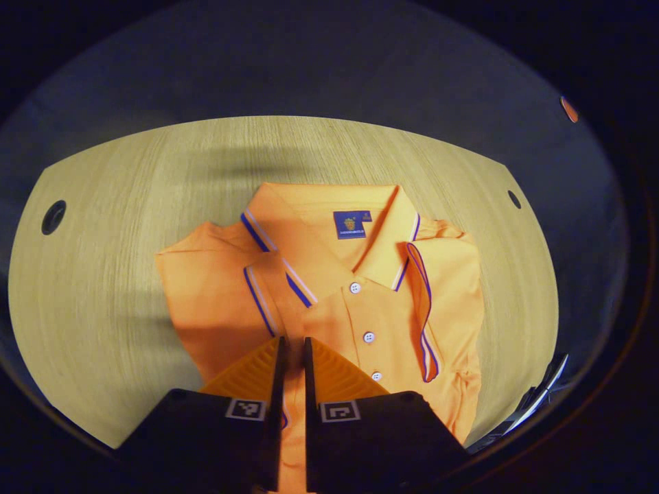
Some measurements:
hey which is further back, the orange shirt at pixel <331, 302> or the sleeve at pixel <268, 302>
In this photo, of the orange shirt at pixel <331, 302> and the sleeve at pixel <268, 302>, the more distant one is the orange shirt.
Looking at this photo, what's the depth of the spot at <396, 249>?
Relative to the camera, the spot at <396, 249> sits at a depth of 0.196 m.
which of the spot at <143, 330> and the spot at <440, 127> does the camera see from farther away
Measured from the camera, the farther of the spot at <143, 330> and the spot at <440, 127> is the spot at <440, 127>.
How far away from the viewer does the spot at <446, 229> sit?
Along the camera's viewing axis, the spot at <446, 229> is 0.231 m out.
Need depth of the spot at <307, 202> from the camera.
The spot at <307, 202> appears at a camera distance of 0.199 m.
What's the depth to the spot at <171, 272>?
Relative to the camera, the spot at <171, 272> sits at a depth of 0.131 m.
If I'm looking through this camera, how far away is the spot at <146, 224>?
The photo places the spot at <146, 224> at a depth of 0.149 m.
